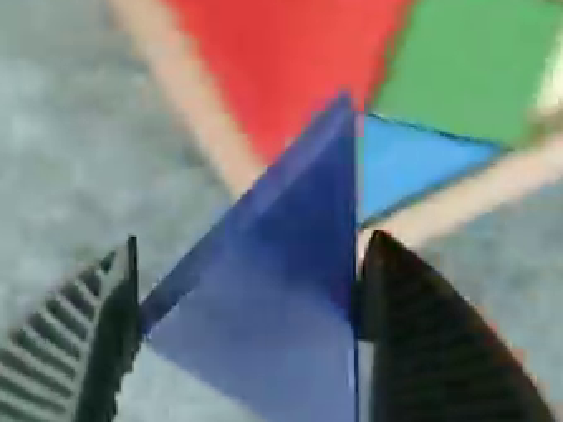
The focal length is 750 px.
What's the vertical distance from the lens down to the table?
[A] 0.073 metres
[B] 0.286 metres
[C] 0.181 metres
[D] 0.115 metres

C

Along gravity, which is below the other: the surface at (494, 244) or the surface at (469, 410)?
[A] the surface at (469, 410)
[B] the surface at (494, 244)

B

